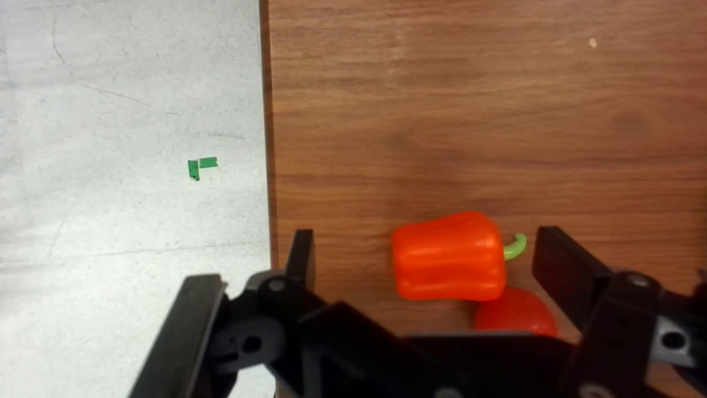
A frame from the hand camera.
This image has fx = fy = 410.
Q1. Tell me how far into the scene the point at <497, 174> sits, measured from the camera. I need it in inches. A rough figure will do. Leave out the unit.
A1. 10

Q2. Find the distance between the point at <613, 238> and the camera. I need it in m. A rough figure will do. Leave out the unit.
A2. 0.24

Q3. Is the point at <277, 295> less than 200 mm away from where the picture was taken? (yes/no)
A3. Yes.

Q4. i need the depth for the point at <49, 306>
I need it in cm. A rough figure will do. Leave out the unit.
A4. 98

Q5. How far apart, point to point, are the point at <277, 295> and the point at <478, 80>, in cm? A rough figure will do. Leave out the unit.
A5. 18

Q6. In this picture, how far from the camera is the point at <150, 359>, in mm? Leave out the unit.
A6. 86

